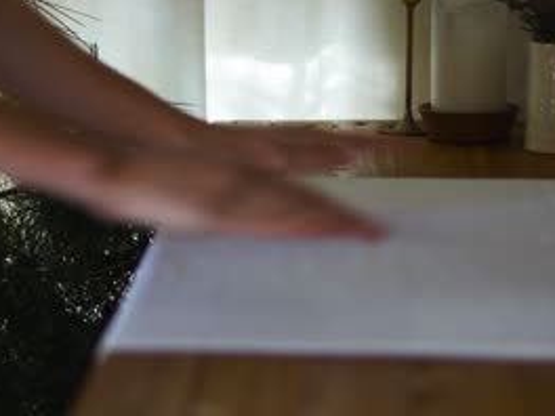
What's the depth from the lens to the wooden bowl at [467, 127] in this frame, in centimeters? 252.1 centimeters
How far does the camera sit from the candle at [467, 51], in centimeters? 252.6 centimeters
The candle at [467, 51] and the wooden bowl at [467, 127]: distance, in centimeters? 8.8 centimeters
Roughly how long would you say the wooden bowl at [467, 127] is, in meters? 0.105 meters
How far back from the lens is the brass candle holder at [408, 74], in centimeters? 260.2 centimeters
